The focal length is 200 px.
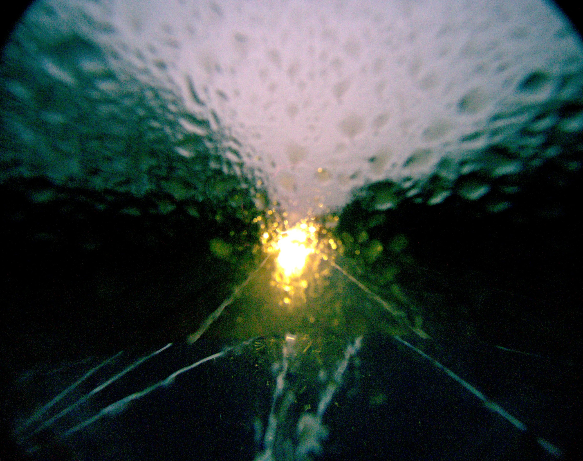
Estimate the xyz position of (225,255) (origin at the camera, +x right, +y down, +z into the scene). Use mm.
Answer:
(-5750, 1956, 17634)

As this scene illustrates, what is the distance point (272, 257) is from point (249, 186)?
104 feet

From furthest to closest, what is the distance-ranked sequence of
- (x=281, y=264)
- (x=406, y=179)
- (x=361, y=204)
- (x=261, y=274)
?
(x=361, y=204)
(x=406, y=179)
(x=281, y=264)
(x=261, y=274)

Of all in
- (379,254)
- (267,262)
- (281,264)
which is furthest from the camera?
(379,254)

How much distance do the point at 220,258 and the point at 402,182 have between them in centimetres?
2704

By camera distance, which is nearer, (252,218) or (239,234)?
(239,234)

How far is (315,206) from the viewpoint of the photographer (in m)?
70.7

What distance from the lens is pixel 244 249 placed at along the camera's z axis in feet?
75.5

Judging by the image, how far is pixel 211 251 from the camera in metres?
23.0

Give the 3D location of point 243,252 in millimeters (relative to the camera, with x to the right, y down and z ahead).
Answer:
(-4529, 1812, 18650)

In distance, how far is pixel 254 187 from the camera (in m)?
42.2

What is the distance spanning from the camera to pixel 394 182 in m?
29.7

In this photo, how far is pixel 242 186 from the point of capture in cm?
3603

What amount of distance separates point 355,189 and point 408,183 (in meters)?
11.5

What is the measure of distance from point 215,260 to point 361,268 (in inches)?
375

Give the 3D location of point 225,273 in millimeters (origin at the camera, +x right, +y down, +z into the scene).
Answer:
(-3053, 1847, 9252)

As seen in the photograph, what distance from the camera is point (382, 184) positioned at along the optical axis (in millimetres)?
31109

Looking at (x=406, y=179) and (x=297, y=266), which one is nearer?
(x=297, y=266)

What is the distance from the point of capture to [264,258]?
13.1m

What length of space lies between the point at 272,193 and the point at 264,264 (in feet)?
132

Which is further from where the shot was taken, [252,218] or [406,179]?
[252,218]

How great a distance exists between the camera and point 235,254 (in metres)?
17.5

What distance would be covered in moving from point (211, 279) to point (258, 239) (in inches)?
1791
